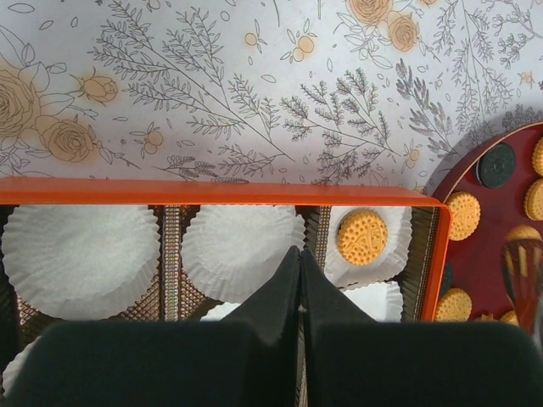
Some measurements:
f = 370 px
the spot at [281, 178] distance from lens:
29.5 cm
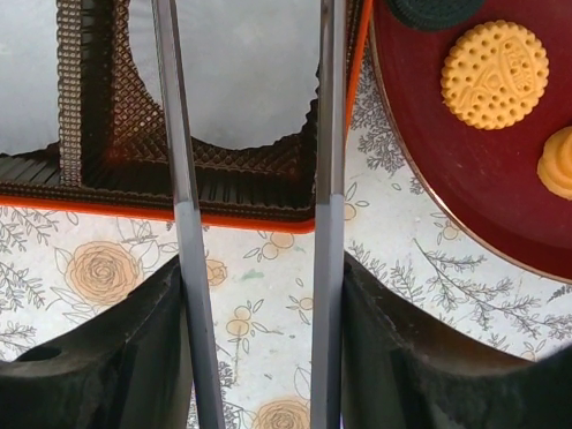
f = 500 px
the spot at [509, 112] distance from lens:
23.3 cm
